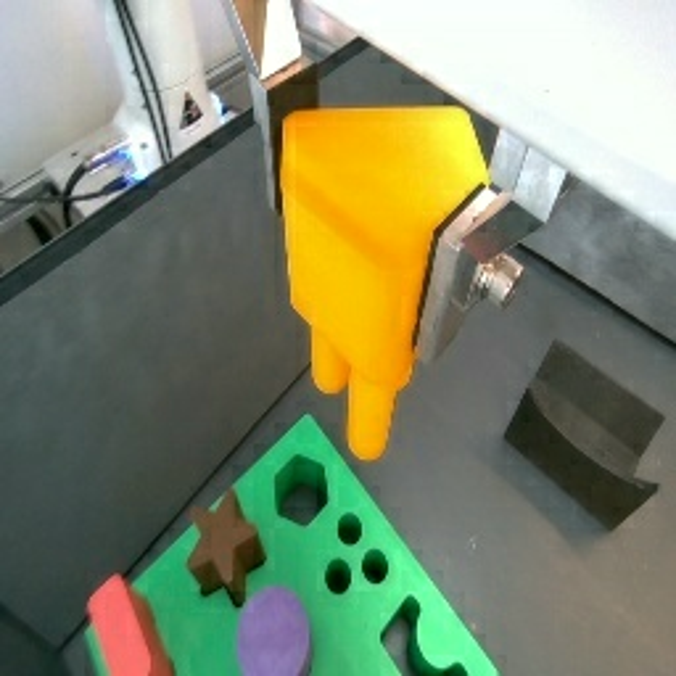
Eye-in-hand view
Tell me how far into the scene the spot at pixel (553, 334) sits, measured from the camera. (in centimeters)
Looks like 52.4 centimeters.
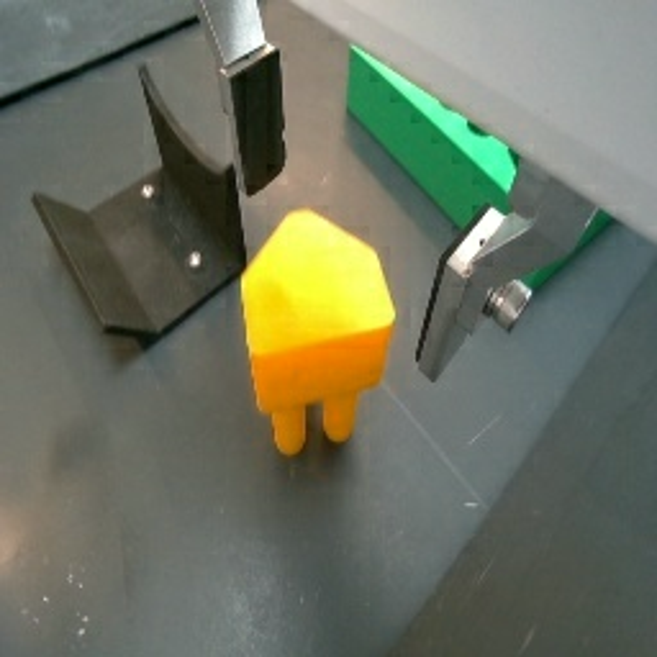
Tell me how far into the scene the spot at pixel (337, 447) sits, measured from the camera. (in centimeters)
Looks like 25.0 centimeters.
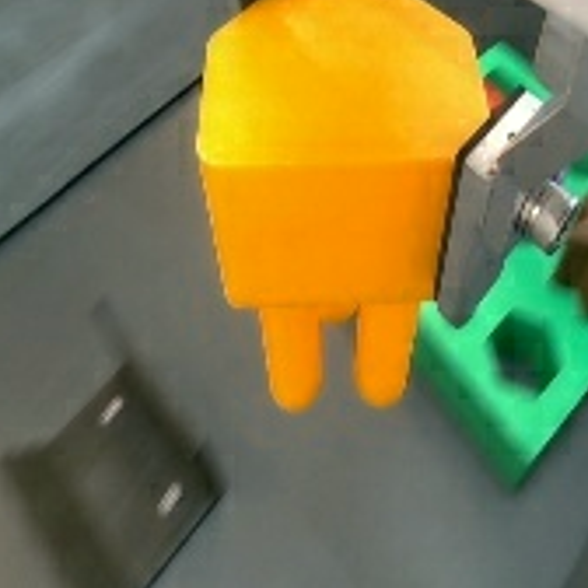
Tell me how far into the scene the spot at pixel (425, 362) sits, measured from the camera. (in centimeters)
Looks like 42.6 centimeters.
